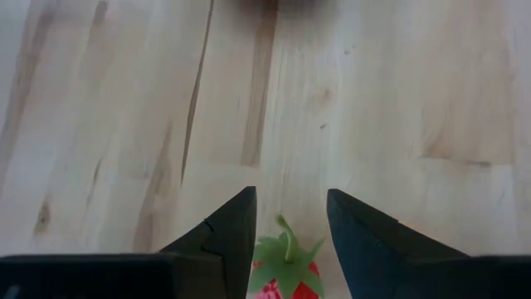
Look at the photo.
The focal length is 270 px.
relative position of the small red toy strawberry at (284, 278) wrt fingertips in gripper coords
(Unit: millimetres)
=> 3 millimetres left, 33 millimetres down and 9 millimetres back
